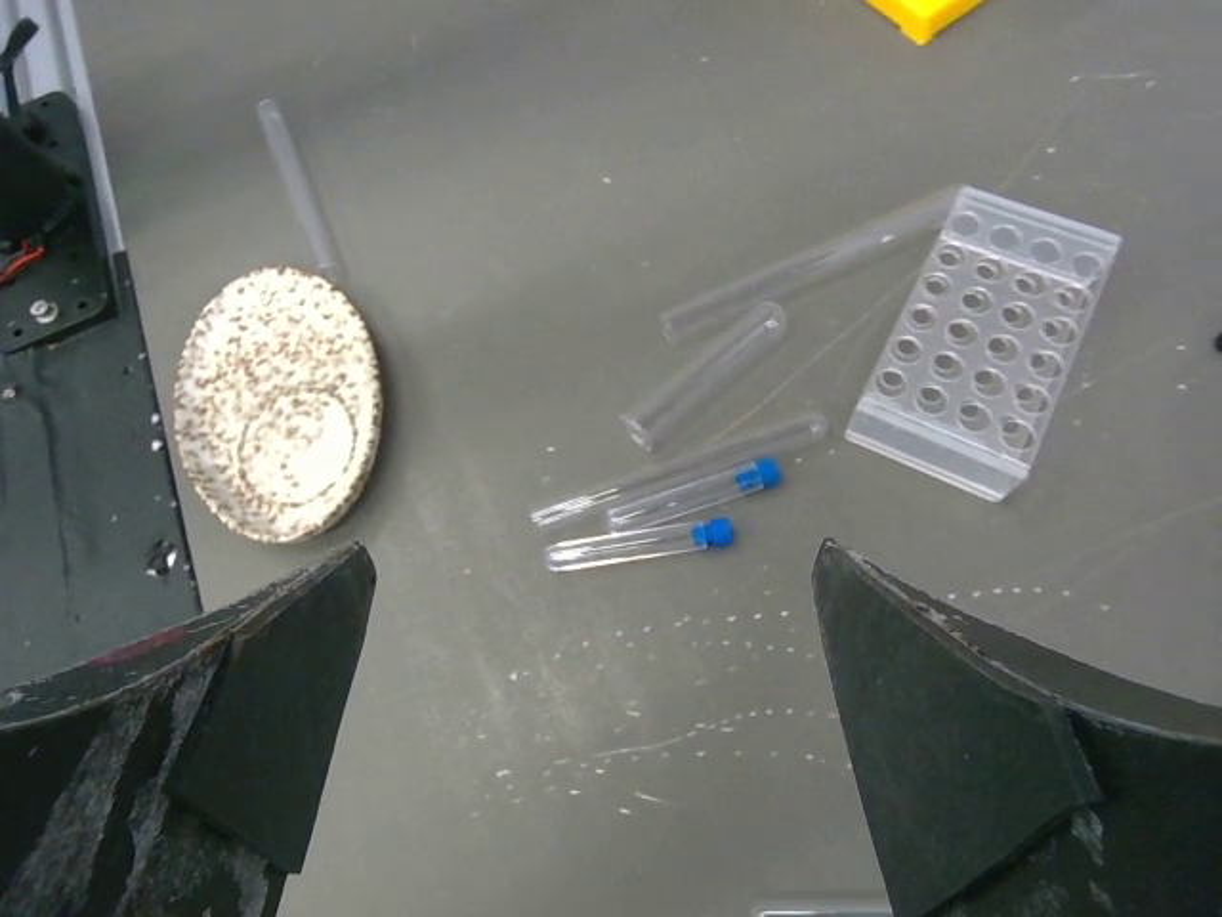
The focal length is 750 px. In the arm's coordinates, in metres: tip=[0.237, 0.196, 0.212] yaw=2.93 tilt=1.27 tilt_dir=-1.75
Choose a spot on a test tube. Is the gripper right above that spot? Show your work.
Test tube: pixel (690, 535)
Where the gripper would land: (641, 682)
Offset right in the picture: about 0.025 m
Offset up in the picture: about 0.066 m
Picture right, in the arm's axes = (cos(yaw), sin(yaw)) = (cos(2.93), sin(2.93)) = (-0.978, 0.210)
Picture up, in the arm's axes = (-sin(yaw), cos(yaw)) = (-0.210, -0.978)
Move = offset right * picture right + offset up * picture up = 0.025 * (-0.978, 0.210) + 0.066 * (-0.210, -0.978) = (-0.038, -0.059) m
New position = tip + move = (0.237, 0.196) + (-0.038, -0.059) = (0.199, 0.137) m
Length of the move = sqrt((-0.038)^2 + (-0.059)^2) = 0.070 m
Lined up (within 0.02 m)? 0.070 >= 0.02, so no
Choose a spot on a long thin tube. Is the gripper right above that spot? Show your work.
Long thin tube: pixel (804, 430)
Where the gripper would land: (641, 682)
Offset right in the picture: about 0.082 m
Offset up in the picture: about 0.117 m
Picture right, in the arm's axes = (cos(yaw), sin(yaw)) = (cos(2.93), sin(2.93)) = (-0.978, 0.210)
Picture up, in the arm's axes = (-sin(yaw), cos(yaw)) = (-0.210, -0.978)
Move = offset right * picture right + offset up * picture up = 0.082 * (-0.978, 0.210) + 0.117 * (-0.210, -0.978) = (-0.105, -0.097) m
New position = tip + move = (0.237, 0.196) + (-0.105, -0.097) = (0.132, 0.099) m
Length of the move = sqrt((-0.105)^2 + (-0.097)^2) = 0.143 m
Lined up (within 0.02 m)? 0.143 >= 0.02, so no
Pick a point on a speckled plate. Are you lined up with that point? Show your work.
Speckled plate: pixel (277, 392)
Where the gripper would land: (641, 682)
Offset right in the picture: about -0.193 m
Offset up in the picture: about 0.153 m
Picture right, in the arm's axes = (cos(yaw), sin(yaw)) = (cos(2.93), sin(2.93)) = (-0.978, 0.210)
Picture up, in the arm's axes = (-sin(yaw), cos(yaw)) = (-0.210, -0.978)
Move = offset right * picture right + offset up * picture up = -0.193 * (-0.978, 0.210) + 0.153 * (-0.210, -0.978) = (0.157, -0.190) m
New position = tip + move = (0.237, 0.196) + (0.157, -0.190) = (0.394, 0.006) m
Length of the move = sqrt(0.157^2 + (-0.190)^2) = 0.246 m
Lined up (within 0.02 m)? 0.246 >= 0.02, so no
